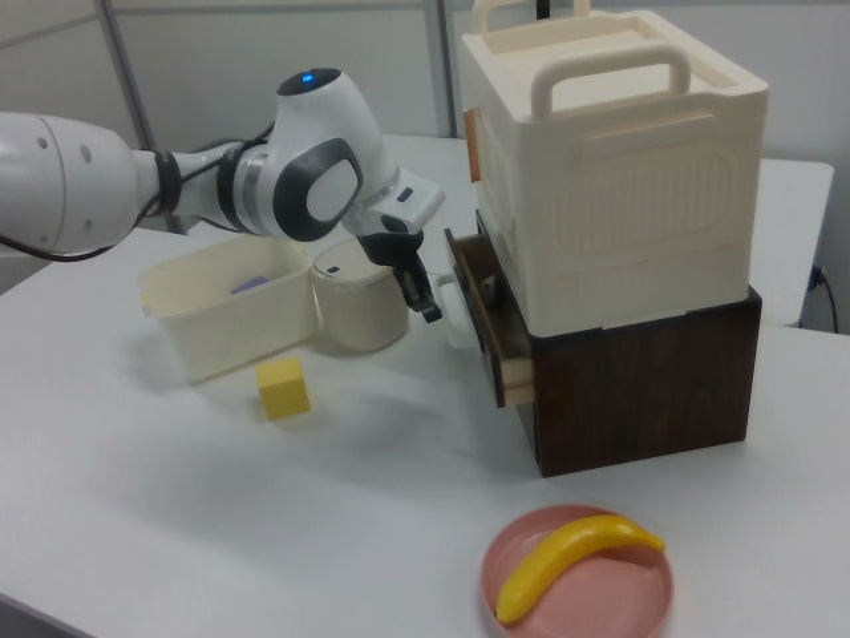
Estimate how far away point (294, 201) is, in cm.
77.8
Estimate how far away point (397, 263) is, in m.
0.941
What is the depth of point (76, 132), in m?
0.615
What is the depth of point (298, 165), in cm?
78.1
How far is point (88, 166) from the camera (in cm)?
60.7
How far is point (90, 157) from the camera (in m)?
0.611
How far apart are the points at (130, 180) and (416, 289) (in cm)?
38.9
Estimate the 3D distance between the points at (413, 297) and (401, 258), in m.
0.048
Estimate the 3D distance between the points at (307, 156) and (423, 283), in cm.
26.3
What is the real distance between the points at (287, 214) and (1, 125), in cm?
26.7
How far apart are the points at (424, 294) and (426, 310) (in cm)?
8.0
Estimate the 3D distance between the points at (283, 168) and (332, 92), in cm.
9.3
